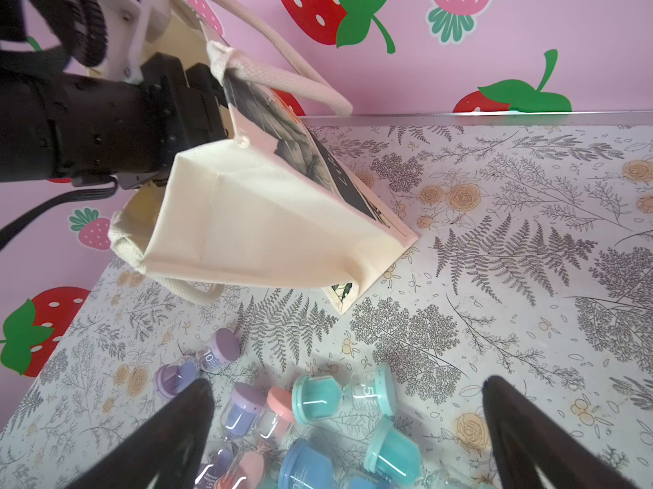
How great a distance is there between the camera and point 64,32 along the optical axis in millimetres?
124

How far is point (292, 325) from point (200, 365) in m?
0.146

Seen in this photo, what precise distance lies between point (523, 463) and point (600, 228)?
30.6cm

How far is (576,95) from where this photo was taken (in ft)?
1.069

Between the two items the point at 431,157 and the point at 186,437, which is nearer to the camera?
the point at 186,437

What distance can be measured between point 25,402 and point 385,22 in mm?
817

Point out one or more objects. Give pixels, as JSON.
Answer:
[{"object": "canvas bag", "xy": [264, 228]}]

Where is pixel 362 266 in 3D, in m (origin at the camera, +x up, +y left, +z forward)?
(-0.024, -0.043, 0.320)

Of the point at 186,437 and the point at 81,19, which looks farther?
the point at 81,19

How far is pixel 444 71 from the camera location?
14.68 inches

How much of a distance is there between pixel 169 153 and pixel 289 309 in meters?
0.255

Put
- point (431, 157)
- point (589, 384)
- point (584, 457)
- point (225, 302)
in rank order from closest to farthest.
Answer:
point (584, 457) < point (589, 384) < point (431, 157) < point (225, 302)

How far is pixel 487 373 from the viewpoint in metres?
0.259

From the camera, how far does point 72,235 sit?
600mm

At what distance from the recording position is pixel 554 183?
0.991 feet

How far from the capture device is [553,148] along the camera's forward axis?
31.8 cm

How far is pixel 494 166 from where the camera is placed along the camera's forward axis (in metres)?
0.341

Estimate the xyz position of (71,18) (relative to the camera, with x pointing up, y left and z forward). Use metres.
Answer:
(0.089, 0.107, 0.121)
